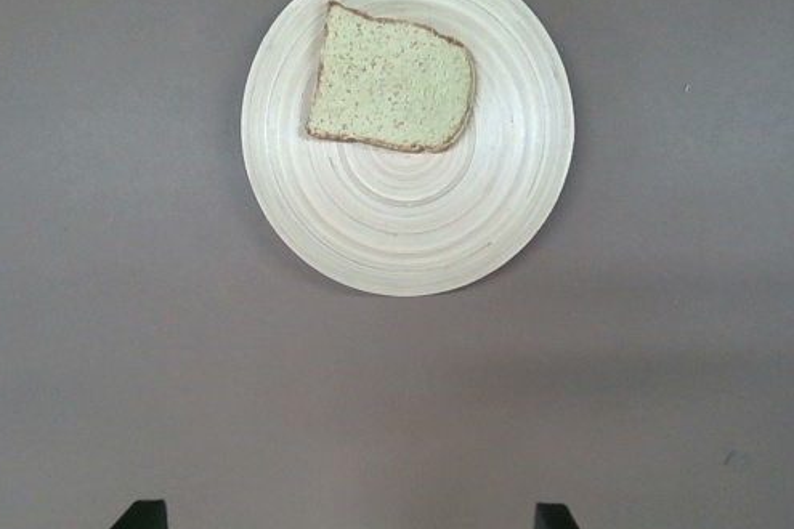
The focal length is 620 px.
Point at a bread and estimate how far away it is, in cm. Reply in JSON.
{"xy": [393, 79], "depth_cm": 56.0}
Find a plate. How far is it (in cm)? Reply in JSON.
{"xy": [417, 218], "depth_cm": 59.9}
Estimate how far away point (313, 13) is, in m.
0.552
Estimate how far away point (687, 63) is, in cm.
58.4
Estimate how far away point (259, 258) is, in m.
0.627
